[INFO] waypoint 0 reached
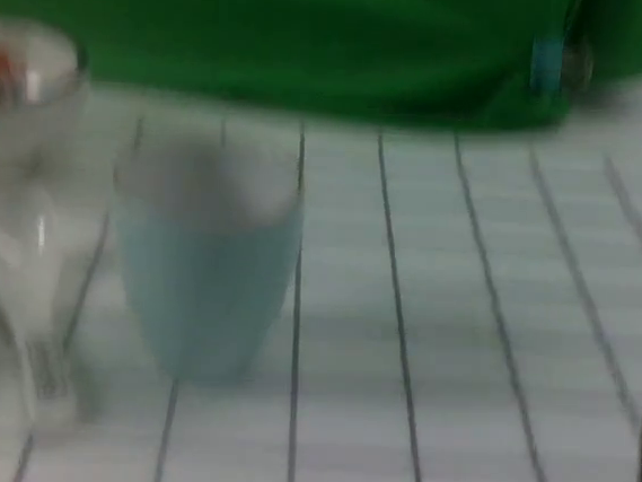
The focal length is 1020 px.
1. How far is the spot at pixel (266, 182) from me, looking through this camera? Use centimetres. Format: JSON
{"value_cm": 42.7}
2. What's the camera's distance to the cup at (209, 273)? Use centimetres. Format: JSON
{"value_cm": 38.5}
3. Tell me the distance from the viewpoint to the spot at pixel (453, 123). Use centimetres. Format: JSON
{"value_cm": 65.8}
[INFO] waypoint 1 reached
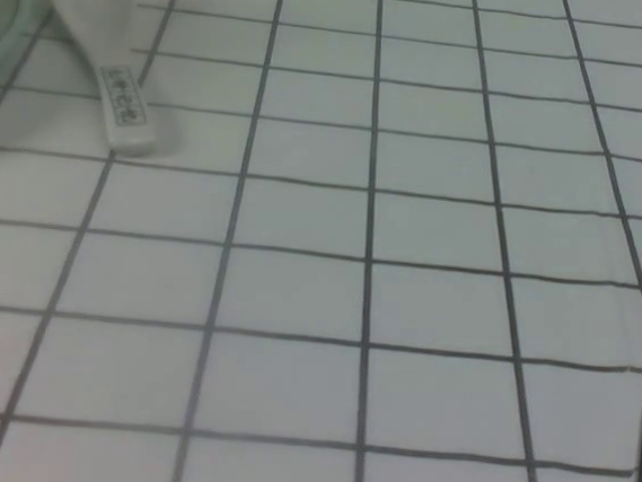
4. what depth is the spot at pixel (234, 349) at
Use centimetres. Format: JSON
{"value_cm": 31.4}
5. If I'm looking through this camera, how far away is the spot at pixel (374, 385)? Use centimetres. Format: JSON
{"value_cm": 30.6}
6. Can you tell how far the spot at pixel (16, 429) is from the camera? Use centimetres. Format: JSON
{"value_cm": 28.6}
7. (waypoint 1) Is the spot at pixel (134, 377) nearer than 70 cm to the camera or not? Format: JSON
{"value": true}
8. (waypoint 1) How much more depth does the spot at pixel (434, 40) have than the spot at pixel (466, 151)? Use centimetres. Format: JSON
{"value_cm": 6.8}
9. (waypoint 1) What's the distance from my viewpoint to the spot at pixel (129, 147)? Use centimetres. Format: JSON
{"value_cm": 38.1}
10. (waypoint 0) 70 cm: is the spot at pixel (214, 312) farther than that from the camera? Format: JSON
{"value": false}
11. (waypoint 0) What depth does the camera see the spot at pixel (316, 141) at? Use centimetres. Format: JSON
{"value_cm": 62.8}
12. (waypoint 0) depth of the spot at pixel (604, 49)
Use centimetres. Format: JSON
{"value_cm": 67.6}
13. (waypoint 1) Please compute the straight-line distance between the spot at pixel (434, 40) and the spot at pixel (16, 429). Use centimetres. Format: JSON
{"value_cm": 27.1}
